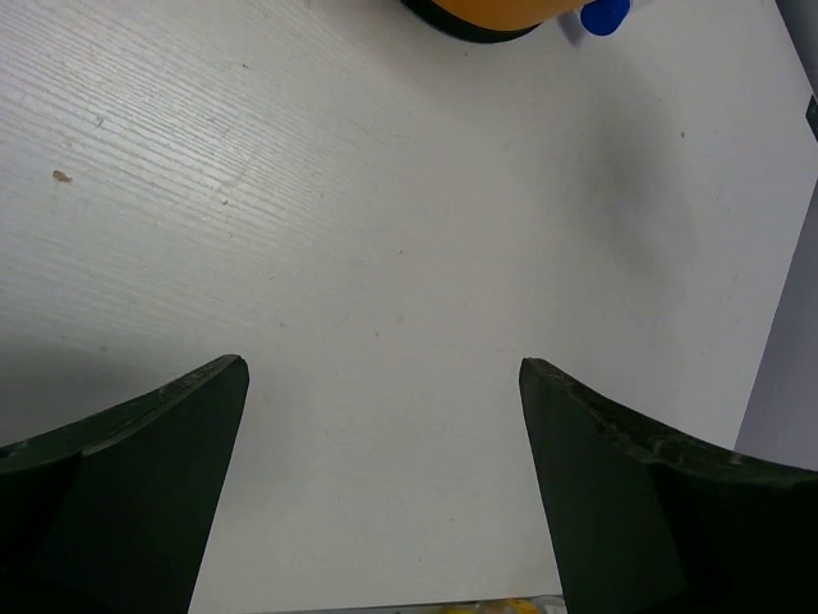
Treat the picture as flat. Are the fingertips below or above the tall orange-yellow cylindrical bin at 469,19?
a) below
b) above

a

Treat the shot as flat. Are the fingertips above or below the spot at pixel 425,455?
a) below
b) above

b

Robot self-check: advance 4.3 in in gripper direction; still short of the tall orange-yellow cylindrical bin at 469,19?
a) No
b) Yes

b

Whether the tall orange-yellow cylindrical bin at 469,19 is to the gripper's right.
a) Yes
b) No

a

